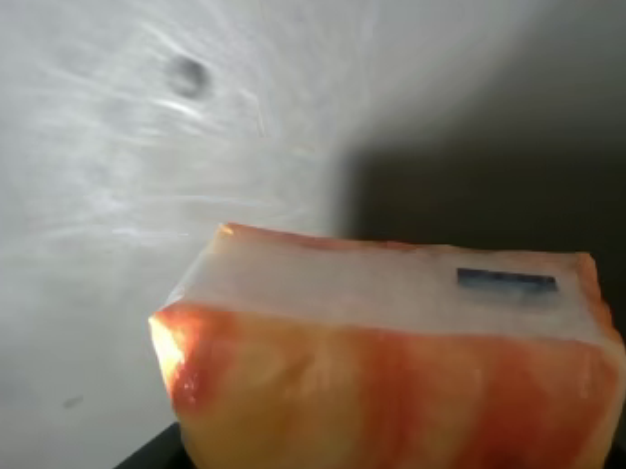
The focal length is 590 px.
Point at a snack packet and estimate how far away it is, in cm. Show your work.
Location: (398, 375)
Endpoints: (169, 391), (625, 391)
Span in pixels = 625 - 169 = 456 px
Real span ~ 5.1 cm
Distance = focal length * real span / span in pixels = 590 * 5.1 / 456 = 6.6 cm
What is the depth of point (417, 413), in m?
0.07
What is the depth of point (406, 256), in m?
0.08
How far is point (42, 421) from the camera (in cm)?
13.9
